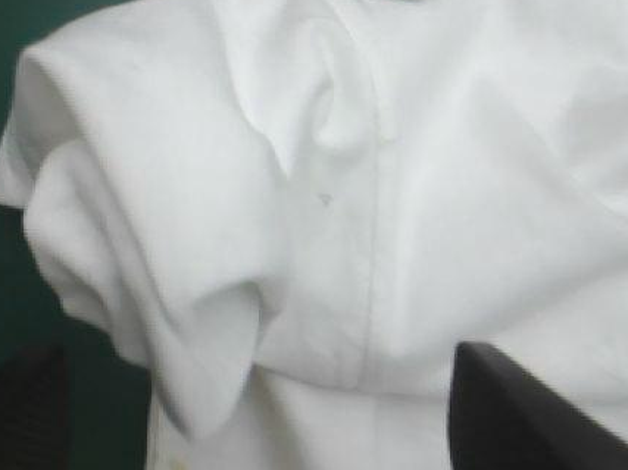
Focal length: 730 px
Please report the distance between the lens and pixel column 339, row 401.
about 22 cm

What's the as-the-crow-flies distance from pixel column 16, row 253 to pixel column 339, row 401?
about 11 cm

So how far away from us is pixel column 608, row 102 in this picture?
about 23 cm

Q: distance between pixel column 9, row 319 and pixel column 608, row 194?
about 18 cm

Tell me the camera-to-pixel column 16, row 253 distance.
about 22 cm

